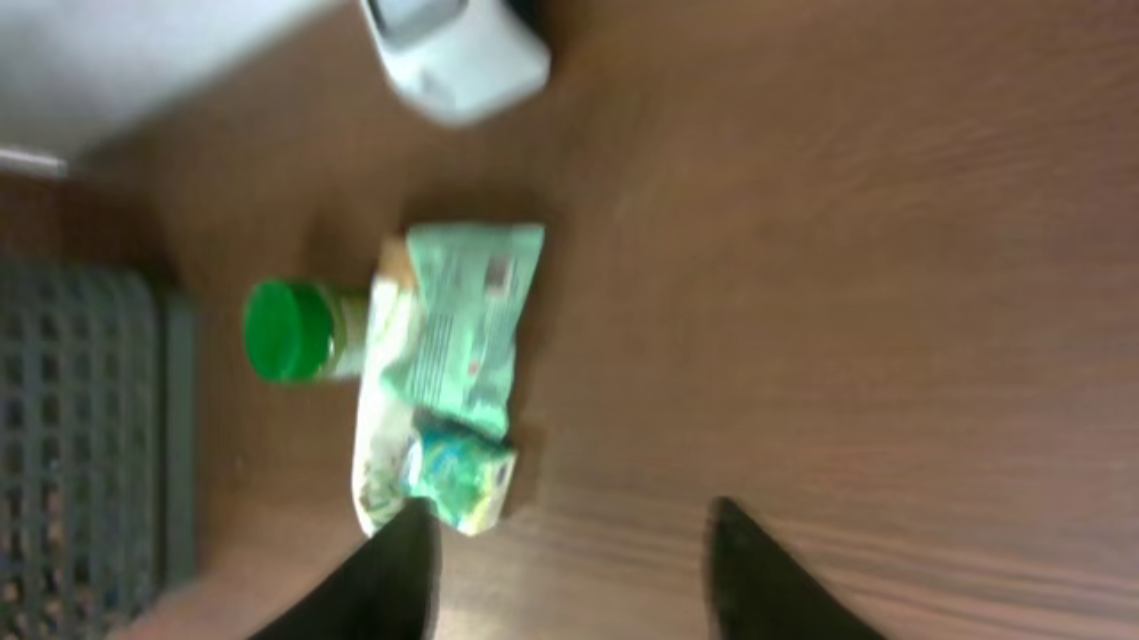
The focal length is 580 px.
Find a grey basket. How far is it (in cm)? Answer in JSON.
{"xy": [96, 480], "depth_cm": 51.9}
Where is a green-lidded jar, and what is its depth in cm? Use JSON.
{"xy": [306, 320], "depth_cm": 35.9}
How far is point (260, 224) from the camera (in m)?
0.532
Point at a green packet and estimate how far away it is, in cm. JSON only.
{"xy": [472, 258], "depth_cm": 33.1}
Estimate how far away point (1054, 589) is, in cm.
22.0
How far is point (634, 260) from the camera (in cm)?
32.0
